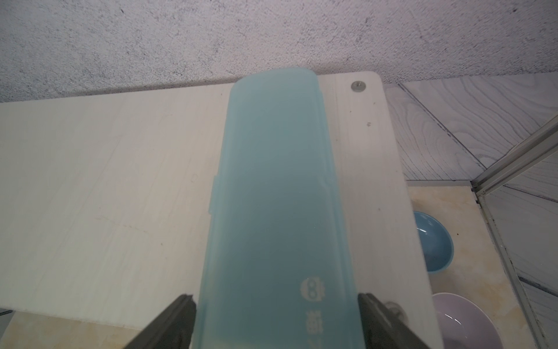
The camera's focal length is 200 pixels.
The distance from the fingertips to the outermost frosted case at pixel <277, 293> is 0.3 inches.
